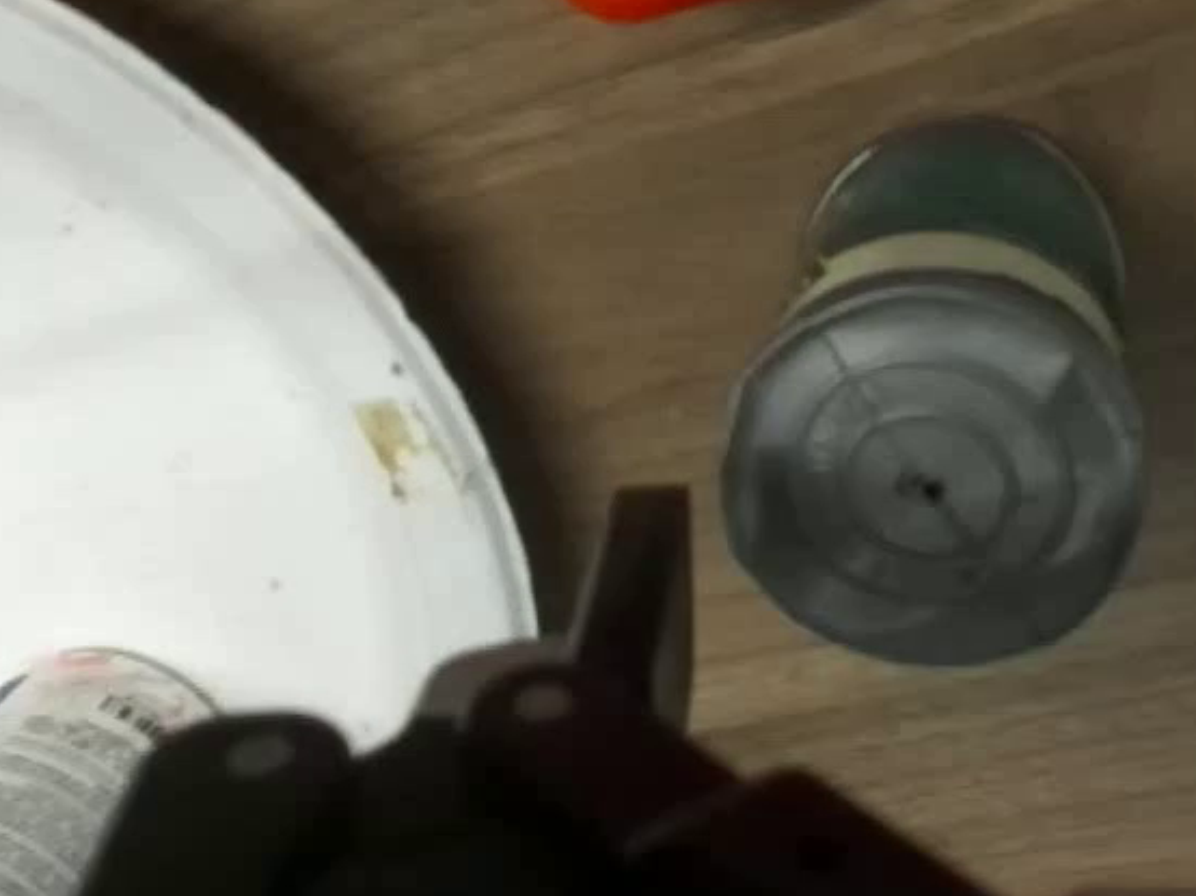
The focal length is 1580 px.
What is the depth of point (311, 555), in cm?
25.4
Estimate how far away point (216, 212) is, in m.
0.211
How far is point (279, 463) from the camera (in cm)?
24.8
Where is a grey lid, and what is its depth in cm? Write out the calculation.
Position in the image: (933, 439)
Opposite edges: (724, 468), (1140, 468)
Apparent size = 1140 - 724 = 416 px
Actual size ≈ 4.3 cm
Depth = focal length · actual size / apparent size = 1580 · 4.3 / 416 = 16.3 cm
